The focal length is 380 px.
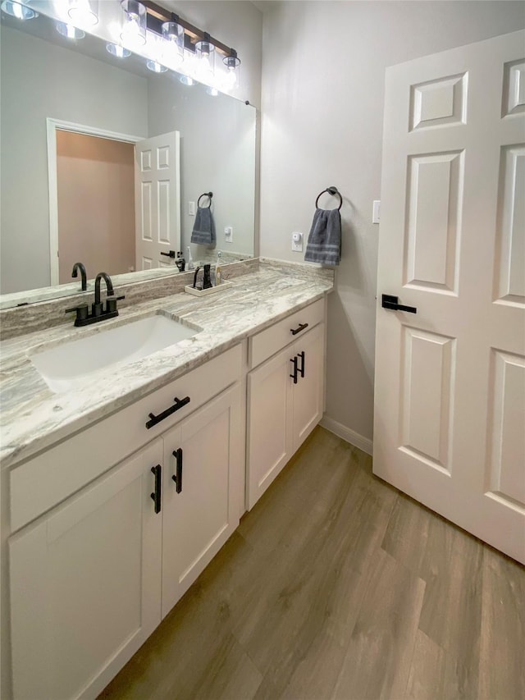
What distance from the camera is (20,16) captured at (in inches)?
47.8

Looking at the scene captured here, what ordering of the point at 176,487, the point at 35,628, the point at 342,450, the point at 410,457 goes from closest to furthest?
1. the point at 35,628
2. the point at 176,487
3. the point at 410,457
4. the point at 342,450

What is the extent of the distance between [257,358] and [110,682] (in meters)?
1.10

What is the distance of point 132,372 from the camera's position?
100cm

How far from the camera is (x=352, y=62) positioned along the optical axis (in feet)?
6.23

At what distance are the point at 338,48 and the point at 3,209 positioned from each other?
1.78m

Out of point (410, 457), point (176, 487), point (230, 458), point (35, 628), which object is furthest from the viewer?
point (410, 457)

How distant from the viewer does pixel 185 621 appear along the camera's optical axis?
4.21ft

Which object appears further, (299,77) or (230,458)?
(299,77)

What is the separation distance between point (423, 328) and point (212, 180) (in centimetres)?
140

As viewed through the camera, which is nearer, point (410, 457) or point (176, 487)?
point (176, 487)

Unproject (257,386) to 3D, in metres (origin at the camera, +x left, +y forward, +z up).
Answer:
(0.02, 1.55, -0.15)

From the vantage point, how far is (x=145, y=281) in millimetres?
1719

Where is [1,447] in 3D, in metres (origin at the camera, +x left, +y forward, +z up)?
(0.47, 0.68, -0.17)

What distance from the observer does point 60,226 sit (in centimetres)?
141

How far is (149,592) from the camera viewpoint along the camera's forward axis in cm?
110

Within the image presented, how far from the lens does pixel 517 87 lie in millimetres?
1292

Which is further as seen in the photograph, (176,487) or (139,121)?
(139,121)

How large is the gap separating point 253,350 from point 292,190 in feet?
4.12

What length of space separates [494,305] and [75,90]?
1747 millimetres

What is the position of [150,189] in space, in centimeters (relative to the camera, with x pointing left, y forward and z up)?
(51, 174, 74)

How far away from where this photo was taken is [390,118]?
5.30ft

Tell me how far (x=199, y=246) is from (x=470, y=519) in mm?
1847
